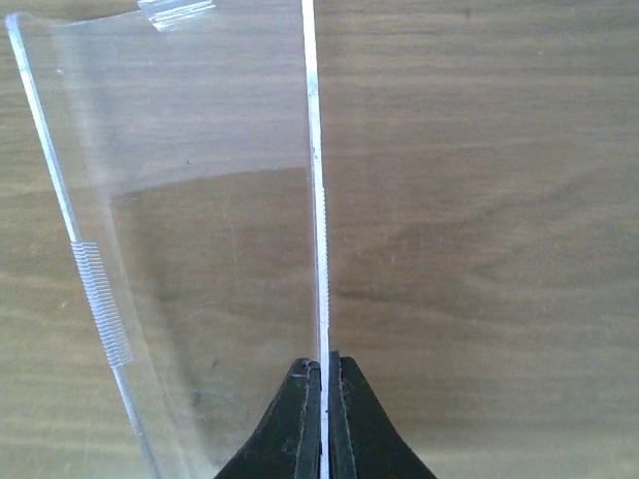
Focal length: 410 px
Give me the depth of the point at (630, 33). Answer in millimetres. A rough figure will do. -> 111 millimetres
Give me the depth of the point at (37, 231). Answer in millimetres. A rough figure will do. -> 117 millimetres
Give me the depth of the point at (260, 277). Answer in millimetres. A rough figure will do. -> 112 millimetres
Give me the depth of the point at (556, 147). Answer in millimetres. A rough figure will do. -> 110 millimetres
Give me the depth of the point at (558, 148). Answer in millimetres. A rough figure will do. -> 110 millimetres
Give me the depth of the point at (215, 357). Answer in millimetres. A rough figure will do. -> 110 millimetres
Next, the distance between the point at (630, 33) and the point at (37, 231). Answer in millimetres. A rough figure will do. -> 178 millimetres
